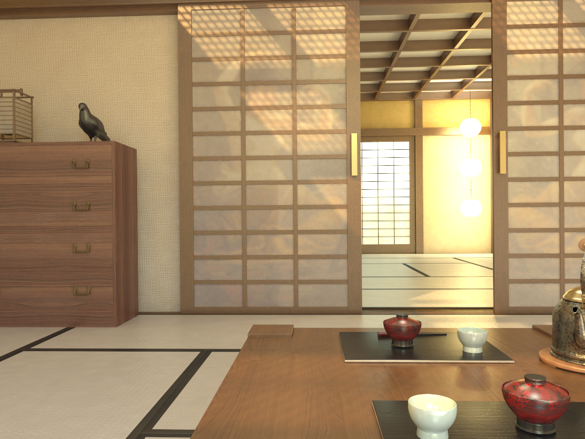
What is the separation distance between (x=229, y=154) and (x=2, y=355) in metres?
1.90

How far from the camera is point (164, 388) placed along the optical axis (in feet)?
6.74

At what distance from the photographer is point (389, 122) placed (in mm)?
9599

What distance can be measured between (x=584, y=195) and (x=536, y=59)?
1013mm

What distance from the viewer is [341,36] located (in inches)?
144

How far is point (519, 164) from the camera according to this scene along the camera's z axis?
3.59 metres

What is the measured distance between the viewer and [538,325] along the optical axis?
61.5 inches

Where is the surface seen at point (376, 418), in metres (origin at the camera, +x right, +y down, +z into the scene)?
(0.14, 0.34, 0.86)

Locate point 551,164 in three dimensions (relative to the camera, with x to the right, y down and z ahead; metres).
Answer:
(1.83, -0.39, 3.58)

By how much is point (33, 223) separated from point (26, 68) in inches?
53.8

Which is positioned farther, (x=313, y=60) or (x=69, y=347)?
(x=313, y=60)

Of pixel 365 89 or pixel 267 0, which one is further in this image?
pixel 365 89

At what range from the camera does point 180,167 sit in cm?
370

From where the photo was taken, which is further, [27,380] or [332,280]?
[332,280]

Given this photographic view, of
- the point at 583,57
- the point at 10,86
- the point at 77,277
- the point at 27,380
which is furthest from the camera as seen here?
the point at 10,86

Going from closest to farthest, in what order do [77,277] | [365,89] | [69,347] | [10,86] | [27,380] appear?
1. [27,380]
2. [69,347]
3. [77,277]
4. [10,86]
5. [365,89]

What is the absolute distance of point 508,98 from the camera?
3595mm

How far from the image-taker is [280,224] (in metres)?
3.67

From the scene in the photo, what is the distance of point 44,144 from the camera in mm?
3253

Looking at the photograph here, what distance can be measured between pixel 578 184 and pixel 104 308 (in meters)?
3.34

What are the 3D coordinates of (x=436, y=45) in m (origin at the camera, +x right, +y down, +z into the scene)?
(1.90, -2.30, 6.70)

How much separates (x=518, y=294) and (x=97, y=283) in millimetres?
2876

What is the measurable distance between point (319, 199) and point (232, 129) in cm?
81
